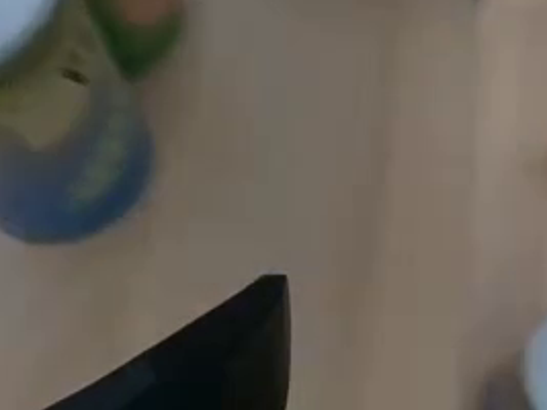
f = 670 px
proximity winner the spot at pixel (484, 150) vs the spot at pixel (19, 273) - the spot at pixel (19, 273)
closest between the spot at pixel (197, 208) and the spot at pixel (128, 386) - the spot at pixel (128, 386)
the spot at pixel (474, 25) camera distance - 276 mm
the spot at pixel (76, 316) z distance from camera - 242 mm
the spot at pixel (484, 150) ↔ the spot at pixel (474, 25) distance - 155 mm
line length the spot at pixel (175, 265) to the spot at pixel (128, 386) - 176 mm
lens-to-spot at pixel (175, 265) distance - 245 mm
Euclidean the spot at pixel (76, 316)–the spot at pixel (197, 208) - 55 mm
